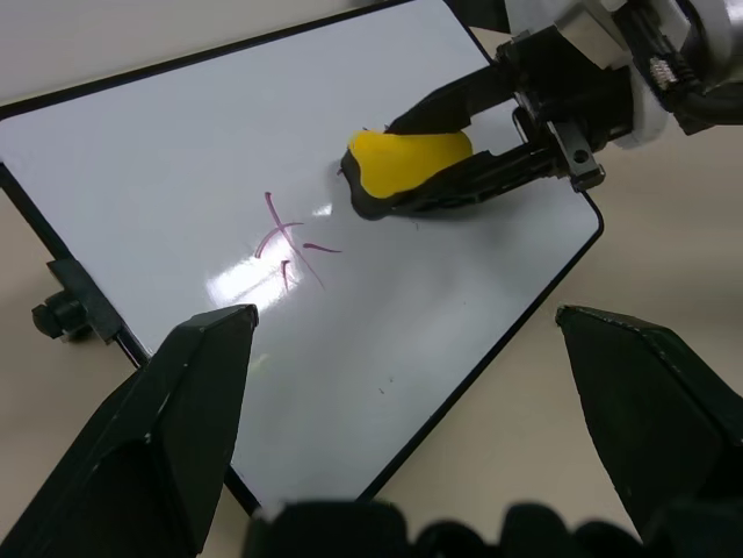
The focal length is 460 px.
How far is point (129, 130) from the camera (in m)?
0.18
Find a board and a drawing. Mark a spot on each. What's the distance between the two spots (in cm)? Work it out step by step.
Board: pixel (189, 185), depth: about 18.2 cm
Drawing: pixel (280, 229), depth: about 19.5 cm
Difference across the image: about 3.7 cm
Depth difference = 19.5 - 18.2 = 1.3 cm
Straight-line distance = sqrt(difference across the image^2 + depth difference^2) = sqrt(3.7^2 + 1.3^2) = 3.9 cm
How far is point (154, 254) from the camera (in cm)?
16.8
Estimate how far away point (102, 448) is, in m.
0.06
